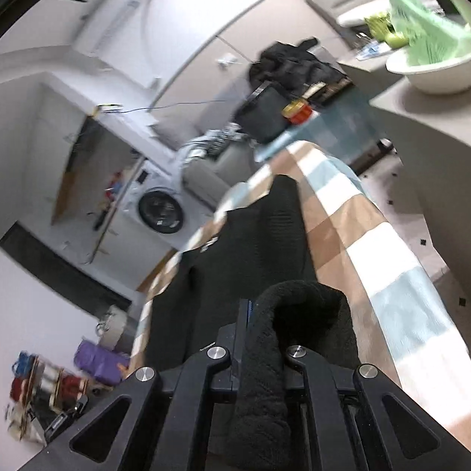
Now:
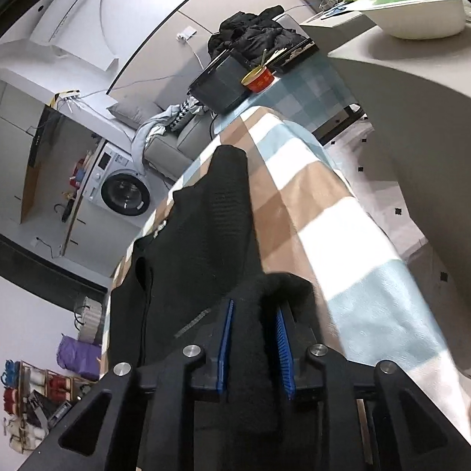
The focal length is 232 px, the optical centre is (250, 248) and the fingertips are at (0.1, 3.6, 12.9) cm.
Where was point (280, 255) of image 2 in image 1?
[331, 266]
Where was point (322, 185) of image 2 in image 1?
[364, 212]
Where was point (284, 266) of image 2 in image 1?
[334, 276]
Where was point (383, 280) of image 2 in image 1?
[410, 283]
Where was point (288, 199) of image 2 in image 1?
[337, 222]
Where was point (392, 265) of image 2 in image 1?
[417, 271]
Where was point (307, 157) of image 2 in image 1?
[352, 190]
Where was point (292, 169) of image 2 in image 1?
[340, 199]
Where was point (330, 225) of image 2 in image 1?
[371, 243]
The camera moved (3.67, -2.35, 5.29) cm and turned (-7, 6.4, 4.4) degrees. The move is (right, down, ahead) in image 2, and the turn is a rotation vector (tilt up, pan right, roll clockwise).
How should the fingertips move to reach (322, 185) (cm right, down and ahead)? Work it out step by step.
Match in image 1: (364, 212)
Lens distortion: too large to triangulate
Depth ≈ 20.2 cm
Right of the camera ≈ 6.7 cm
Down from the camera ≈ -5.9 cm
Offset = (right, down, depth) − fingertips = (6.7, -5.9, 20.2) − (0.1, 3.6, 12.9) = (6.6, -9.5, 7.3) cm
Is that point where the fingertips would close? no
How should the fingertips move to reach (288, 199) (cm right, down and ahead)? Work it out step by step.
Match in image 1: (337, 222)
Lens distortion: too large to triangulate
Depth ≈ 23.0 cm
Right of the camera ≈ 3.8 cm
Down from the camera ≈ -5.1 cm
Offset = (right, down, depth) − fingertips = (3.8, -5.1, 23.0) − (0.1, 3.6, 12.9) = (3.7, -8.7, 10.1) cm
Is that point where the fingertips would close? no
